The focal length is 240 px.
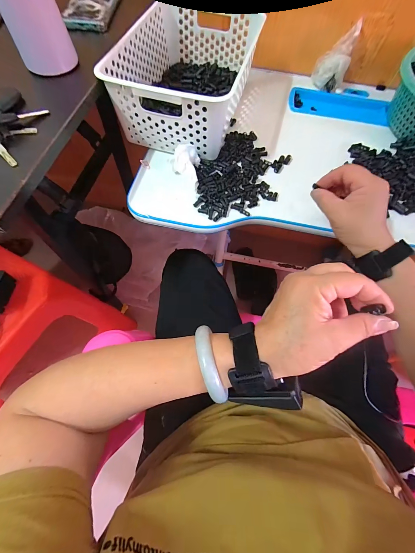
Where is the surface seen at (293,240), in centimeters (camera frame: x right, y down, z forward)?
(33.8, -14.0, 94.8)

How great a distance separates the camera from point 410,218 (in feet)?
1.30

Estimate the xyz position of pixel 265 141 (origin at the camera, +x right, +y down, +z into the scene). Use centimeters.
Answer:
(11.1, -25.9, 46.4)

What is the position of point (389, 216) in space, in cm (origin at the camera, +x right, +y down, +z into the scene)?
(30.4, -10.0, 40.2)

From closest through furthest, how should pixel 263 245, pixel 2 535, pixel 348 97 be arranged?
pixel 2 535 < pixel 348 97 < pixel 263 245

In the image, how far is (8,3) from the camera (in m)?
0.30

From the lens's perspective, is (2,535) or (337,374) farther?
(337,374)

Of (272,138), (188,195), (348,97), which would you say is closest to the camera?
(188,195)

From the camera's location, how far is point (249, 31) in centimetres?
48.4

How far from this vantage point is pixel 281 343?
18.6cm

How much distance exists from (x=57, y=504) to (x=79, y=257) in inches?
21.38

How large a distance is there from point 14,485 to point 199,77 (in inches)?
26.58

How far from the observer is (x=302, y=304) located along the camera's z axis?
0.18m

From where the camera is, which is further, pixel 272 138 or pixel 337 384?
pixel 272 138

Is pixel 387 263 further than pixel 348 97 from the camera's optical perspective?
No

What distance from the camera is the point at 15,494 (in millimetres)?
165

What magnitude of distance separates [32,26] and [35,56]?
0.03 meters

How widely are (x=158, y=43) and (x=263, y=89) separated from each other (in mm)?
240

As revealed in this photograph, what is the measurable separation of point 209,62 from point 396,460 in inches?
32.12

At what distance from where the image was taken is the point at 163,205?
0.40 metres

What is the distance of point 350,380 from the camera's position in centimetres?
39.9

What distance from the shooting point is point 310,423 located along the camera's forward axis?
306 millimetres

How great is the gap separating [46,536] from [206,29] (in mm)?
774
